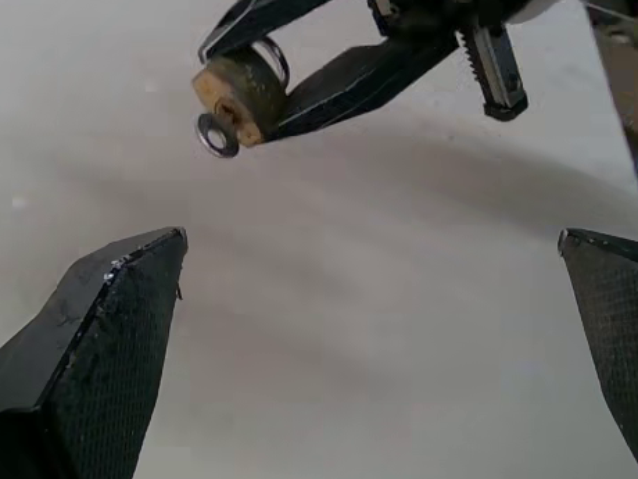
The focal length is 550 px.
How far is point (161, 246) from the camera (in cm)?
9.0
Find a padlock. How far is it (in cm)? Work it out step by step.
Pixel: (233, 99)
Edge pixels: (227, 54), (257, 143)
Size in pixels = sqrt((257 - 227)^2 + (143 - 54)^2) = 94 px
Real size ≈ 2.5 cm
Distance = focal length * real size / size in pixels = 550 * 2.5 / 94 = 14.6 cm
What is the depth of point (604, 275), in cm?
8.6
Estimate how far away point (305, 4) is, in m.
0.141
